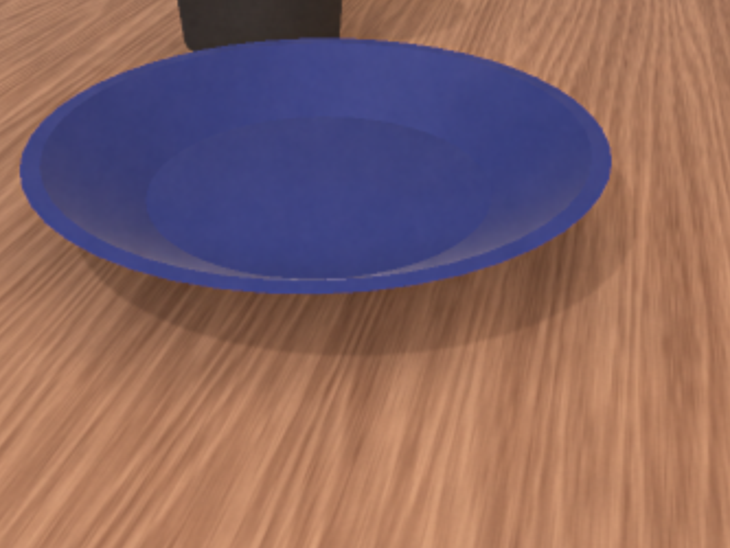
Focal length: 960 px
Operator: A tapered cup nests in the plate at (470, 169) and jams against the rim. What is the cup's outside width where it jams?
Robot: About 6 inches
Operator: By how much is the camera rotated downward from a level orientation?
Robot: About 33 degrees
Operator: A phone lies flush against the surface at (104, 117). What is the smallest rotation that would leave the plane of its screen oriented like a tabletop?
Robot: About 33 degrees
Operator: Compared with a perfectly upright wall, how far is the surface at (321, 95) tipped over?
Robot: About 58 degrees
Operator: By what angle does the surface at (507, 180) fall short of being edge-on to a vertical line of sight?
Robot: About 58 degrees
